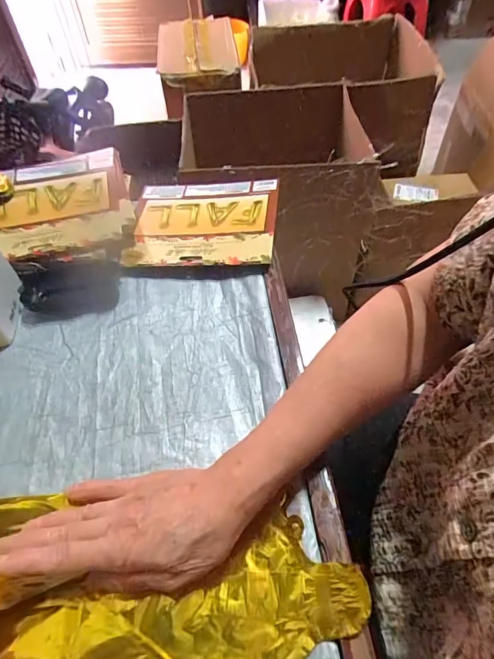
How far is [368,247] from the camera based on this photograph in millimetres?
1114

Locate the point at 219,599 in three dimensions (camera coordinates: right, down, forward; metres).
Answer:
(-0.020, 0.197, 0.305)

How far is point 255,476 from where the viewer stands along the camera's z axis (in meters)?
0.30

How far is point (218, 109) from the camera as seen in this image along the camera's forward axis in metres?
1.27

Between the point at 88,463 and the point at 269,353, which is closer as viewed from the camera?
the point at 88,463

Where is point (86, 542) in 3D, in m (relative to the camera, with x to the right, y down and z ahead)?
(-0.115, 0.153, 0.300)

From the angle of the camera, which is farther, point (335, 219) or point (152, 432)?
point (335, 219)

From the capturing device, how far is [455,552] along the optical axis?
9.94 inches

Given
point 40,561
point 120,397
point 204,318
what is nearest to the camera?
point 40,561

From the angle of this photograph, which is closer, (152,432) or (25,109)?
(152,432)

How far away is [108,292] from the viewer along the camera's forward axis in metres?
0.49

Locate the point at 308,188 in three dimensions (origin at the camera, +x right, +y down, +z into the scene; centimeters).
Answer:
(14.4, -32.9, 97.6)

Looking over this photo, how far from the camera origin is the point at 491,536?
23.0cm

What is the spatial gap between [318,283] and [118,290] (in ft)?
2.62

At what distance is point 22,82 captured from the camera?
1.53m

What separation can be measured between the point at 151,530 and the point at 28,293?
1.058ft

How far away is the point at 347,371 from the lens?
317mm

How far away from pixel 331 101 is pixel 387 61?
85.2 centimetres

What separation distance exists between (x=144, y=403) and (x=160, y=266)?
0.17 meters

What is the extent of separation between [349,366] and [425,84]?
124.9 centimetres

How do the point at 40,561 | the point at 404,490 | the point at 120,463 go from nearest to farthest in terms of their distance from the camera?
the point at 40,561 → the point at 404,490 → the point at 120,463

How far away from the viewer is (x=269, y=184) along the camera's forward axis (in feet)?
1.84

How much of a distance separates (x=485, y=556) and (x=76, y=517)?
0.28 meters
